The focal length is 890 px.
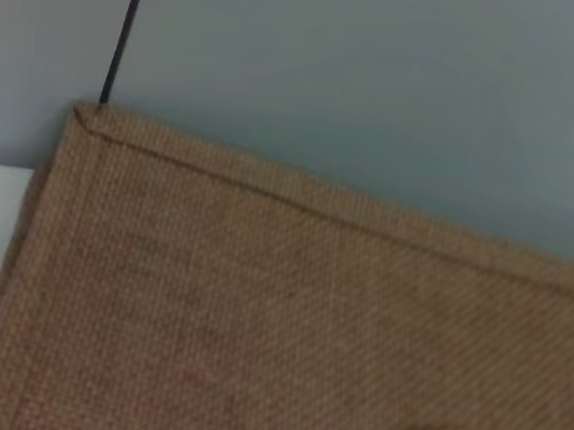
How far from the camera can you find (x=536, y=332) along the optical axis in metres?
0.32

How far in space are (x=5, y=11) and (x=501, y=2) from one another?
0.502 feet

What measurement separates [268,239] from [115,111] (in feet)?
0.22

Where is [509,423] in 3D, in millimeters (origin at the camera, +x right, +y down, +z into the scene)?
(70, 66, 294)

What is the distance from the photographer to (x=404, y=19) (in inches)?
11.13

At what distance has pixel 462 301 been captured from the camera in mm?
317

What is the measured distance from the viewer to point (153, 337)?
0.882ft

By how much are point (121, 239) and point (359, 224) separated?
0.09 metres

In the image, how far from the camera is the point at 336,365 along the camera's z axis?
28.5 centimetres

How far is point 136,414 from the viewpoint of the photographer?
254mm

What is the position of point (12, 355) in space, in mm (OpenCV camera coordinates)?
(-77, 39, 251)

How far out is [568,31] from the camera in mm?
291

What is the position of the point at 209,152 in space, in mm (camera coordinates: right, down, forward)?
(-26, -21, 305)

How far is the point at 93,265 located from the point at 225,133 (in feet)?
0.23

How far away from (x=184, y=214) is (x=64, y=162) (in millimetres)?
43

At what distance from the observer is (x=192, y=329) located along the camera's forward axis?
27.5 centimetres

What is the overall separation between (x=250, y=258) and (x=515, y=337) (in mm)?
96

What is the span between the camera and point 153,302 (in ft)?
0.90
